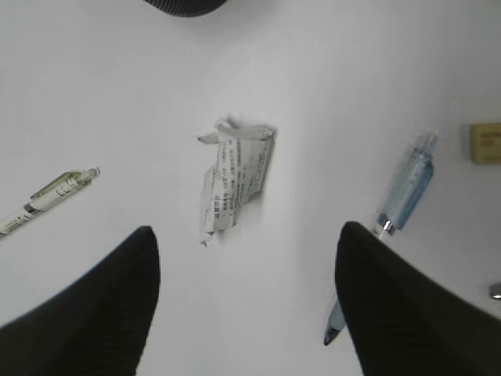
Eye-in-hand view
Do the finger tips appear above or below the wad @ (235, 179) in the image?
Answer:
below
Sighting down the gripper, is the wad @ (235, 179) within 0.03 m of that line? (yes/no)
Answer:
yes
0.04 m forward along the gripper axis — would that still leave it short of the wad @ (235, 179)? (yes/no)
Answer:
yes
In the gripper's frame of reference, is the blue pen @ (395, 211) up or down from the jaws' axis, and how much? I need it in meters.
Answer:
0.038 m down
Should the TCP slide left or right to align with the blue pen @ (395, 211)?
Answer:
right
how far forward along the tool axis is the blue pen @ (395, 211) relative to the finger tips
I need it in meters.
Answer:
0.089 m
